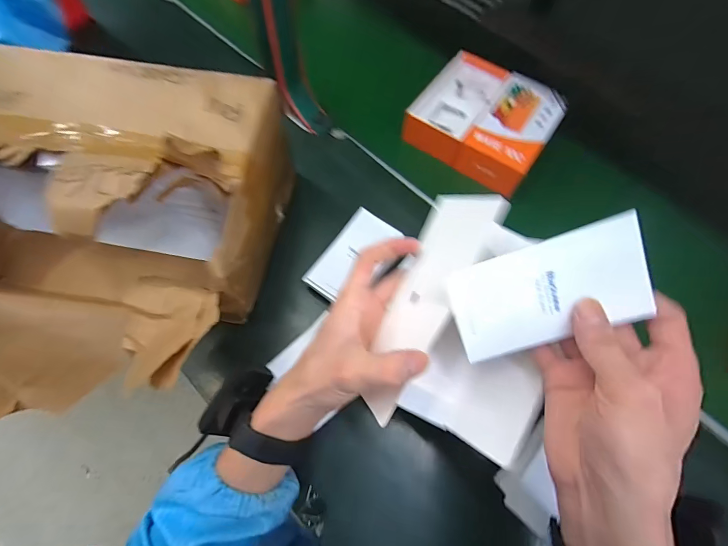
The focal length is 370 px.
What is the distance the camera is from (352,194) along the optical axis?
1.777ft

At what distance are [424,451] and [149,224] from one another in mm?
453

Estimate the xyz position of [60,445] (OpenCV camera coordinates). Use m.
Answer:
(-0.823, 0.466, 0.996)

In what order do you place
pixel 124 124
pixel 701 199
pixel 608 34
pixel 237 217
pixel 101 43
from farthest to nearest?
1. pixel 608 34
2. pixel 701 199
3. pixel 101 43
4. pixel 124 124
5. pixel 237 217

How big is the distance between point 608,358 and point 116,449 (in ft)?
4.112

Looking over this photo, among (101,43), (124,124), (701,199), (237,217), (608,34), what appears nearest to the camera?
(237,217)

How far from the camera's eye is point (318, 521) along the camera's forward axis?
38.6cm

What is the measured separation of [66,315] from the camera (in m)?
0.416

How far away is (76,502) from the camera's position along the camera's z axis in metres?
0.988

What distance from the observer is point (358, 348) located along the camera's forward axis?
24.7 cm

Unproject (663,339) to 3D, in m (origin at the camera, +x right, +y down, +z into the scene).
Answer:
(0.185, 0.041, 0.227)

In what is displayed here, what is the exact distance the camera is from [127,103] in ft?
1.315

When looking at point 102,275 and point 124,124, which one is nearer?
point 124,124

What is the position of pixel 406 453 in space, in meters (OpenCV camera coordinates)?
(0.049, 0.205, 0.418)

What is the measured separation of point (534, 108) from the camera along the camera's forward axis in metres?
0.565

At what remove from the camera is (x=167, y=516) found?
0.278m

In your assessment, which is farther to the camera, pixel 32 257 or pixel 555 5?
pixel 555 5

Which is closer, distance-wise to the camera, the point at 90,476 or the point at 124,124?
the point at 124,124

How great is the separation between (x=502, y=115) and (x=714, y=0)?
0.875 m

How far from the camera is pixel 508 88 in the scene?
0.582 m

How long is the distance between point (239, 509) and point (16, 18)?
0.642 meters

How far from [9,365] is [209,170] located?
29.0cm

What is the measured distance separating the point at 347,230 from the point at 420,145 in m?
0.201
